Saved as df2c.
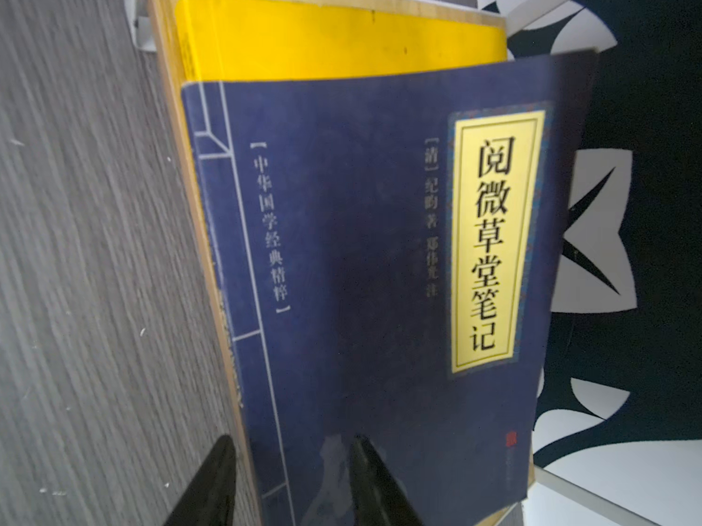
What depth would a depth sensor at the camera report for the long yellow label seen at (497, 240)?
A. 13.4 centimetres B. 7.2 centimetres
A
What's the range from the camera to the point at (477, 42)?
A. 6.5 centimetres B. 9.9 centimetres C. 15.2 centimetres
C
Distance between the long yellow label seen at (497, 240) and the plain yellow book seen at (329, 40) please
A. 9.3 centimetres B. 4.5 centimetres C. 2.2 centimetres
A
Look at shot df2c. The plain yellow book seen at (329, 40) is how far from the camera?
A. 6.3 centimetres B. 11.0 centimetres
B
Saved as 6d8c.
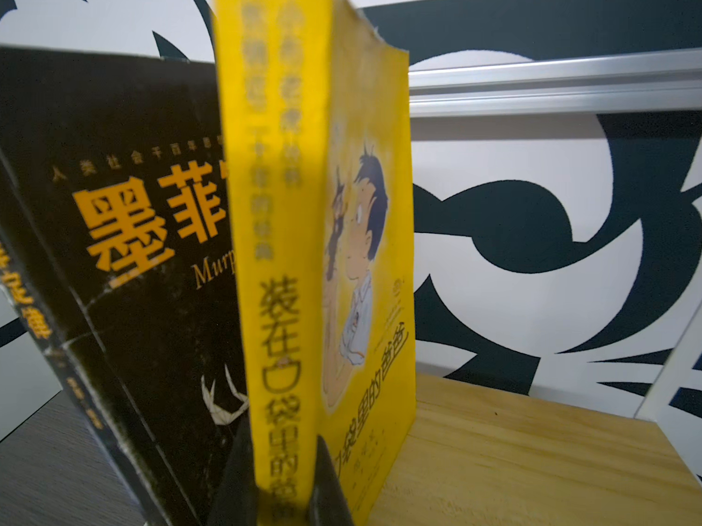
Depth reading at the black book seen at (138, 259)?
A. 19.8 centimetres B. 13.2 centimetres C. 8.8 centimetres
C
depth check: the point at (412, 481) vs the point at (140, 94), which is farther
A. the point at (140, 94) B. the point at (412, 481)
B
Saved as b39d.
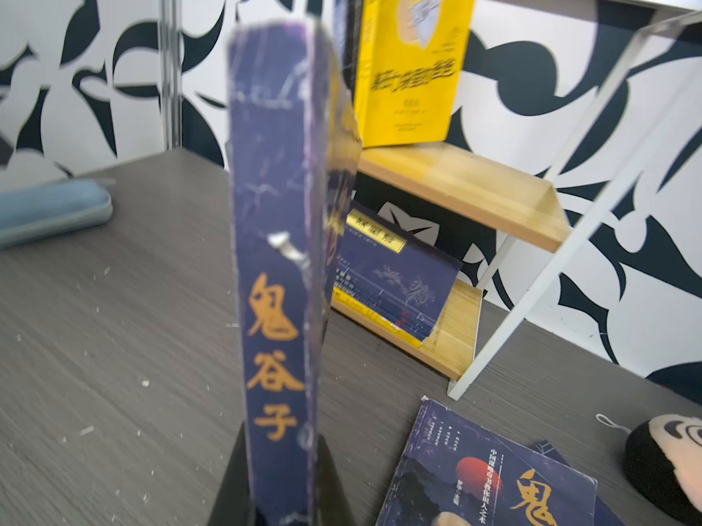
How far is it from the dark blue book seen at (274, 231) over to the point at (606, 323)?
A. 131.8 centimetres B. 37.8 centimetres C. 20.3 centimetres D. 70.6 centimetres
D
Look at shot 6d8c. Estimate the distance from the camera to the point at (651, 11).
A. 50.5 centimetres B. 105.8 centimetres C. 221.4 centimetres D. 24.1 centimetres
D
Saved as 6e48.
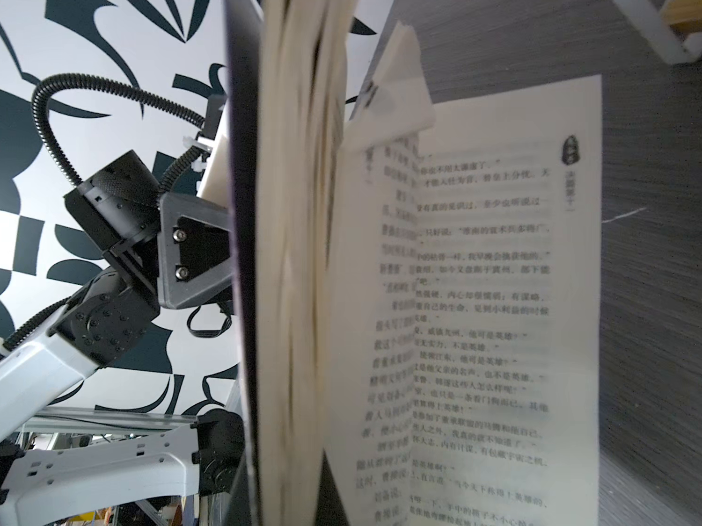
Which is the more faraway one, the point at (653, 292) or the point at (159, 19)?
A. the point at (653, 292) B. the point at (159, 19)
B
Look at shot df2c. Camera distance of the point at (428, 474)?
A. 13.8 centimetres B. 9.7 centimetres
A
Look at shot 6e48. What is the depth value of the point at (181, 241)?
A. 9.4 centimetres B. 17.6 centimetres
B
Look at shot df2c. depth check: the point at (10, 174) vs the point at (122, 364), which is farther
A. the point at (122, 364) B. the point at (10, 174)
A
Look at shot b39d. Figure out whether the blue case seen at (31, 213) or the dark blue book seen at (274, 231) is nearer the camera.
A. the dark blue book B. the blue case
A
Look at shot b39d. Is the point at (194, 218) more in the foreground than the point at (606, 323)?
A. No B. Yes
B
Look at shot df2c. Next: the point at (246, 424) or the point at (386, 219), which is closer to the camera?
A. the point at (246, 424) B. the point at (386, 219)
A
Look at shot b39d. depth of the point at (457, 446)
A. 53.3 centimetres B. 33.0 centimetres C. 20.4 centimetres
B
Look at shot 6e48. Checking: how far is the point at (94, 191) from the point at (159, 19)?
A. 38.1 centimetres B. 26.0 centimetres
A
